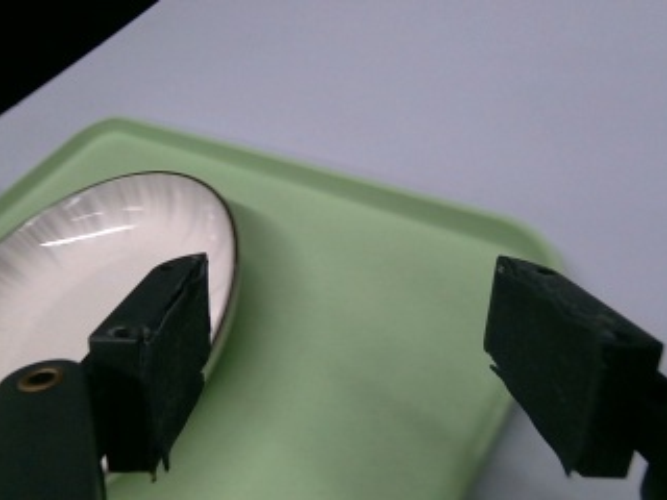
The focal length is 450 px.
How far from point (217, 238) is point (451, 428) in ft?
0.433

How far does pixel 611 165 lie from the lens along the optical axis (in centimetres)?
20.7

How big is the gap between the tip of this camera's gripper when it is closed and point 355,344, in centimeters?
7.9

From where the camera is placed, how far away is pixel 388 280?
19.9 centimetres

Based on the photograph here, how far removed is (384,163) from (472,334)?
11.2cm

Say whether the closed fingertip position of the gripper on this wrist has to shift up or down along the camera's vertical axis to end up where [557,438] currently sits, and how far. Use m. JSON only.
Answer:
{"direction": "down", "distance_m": 0.026}

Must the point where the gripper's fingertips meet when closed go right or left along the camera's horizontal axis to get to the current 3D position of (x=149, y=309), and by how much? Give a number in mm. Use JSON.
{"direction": "left", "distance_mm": 32}

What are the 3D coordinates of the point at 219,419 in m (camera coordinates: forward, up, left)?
(0.181, -0.069, 0.046)

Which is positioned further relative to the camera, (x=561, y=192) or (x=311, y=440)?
(x=561, y=192)

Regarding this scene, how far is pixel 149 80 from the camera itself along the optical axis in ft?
1.368

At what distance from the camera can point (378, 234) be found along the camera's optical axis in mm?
216

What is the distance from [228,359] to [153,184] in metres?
0.115

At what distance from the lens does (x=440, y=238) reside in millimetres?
204

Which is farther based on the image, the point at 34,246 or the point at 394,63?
the point at 394,63

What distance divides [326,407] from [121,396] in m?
0.117

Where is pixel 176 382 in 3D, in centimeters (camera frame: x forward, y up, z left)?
(7.6, -2.3, 2.7)

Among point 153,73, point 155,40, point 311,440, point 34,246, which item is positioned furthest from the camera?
point 155,40

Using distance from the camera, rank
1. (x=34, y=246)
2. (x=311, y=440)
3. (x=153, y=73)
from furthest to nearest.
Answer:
(x=153, y=73), (x=34, y=246), (x=311, y=440)

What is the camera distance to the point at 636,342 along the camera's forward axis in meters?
0.069

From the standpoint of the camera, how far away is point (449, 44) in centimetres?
30.2

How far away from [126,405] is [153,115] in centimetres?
35.3

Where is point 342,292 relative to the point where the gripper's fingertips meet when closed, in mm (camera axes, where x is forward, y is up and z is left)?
(89, -12, -3)

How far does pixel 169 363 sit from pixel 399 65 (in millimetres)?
280

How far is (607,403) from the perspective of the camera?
71mm

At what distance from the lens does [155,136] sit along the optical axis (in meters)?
0.332

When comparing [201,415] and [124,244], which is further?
[124,244]

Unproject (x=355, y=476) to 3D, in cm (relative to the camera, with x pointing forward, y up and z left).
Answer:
(15.4, -7.7, -0.7)
